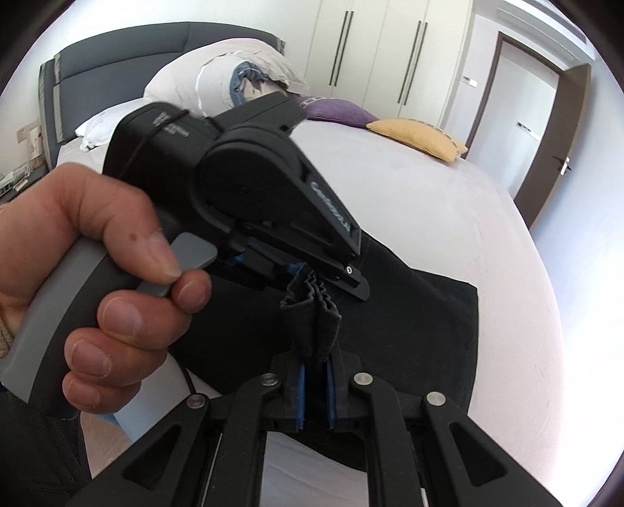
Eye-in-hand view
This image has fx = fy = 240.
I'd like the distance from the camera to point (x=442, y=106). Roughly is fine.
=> The depth is 139 centimeters.
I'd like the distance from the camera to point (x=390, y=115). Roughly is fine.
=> The depth is 165 centimeters.
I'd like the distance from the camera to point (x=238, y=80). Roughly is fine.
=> The depth is 51 centimeters.
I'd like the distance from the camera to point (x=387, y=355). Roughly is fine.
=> The depth is 18 centimeters.
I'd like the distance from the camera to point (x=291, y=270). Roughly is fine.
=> The depth is 14 centimeters.
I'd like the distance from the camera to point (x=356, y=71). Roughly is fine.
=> The depth is 149 centimeters.
